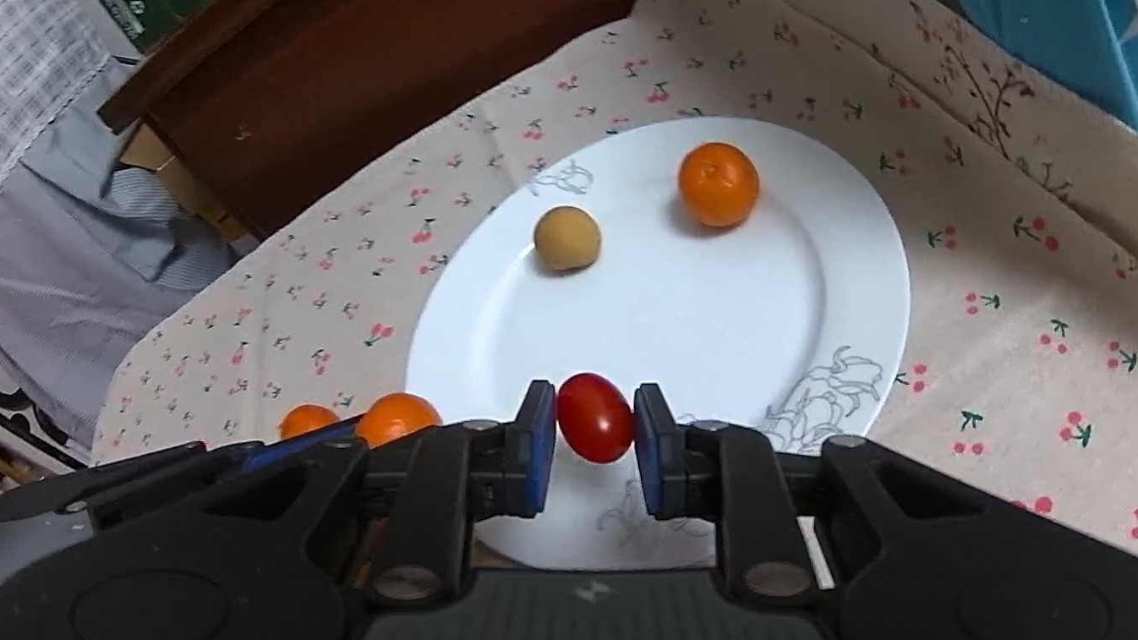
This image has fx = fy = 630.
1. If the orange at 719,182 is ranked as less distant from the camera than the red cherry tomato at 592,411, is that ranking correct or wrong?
wrong
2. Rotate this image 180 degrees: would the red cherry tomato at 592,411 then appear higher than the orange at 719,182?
yes
